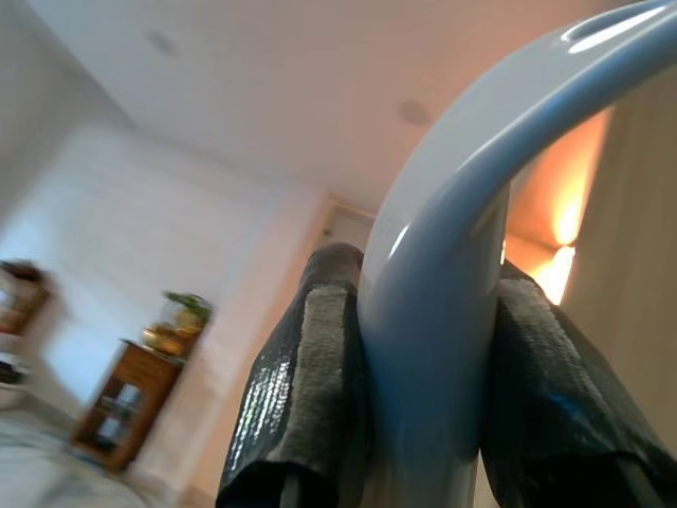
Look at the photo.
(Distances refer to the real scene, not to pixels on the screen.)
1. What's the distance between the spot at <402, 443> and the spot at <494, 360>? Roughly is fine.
Around 2 centimeters
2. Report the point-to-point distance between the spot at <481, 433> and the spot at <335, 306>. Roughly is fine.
Around 3 centimeters
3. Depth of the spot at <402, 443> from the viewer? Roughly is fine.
Around 7 centimeters
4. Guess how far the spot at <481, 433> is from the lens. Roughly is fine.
Around 7 centimeters
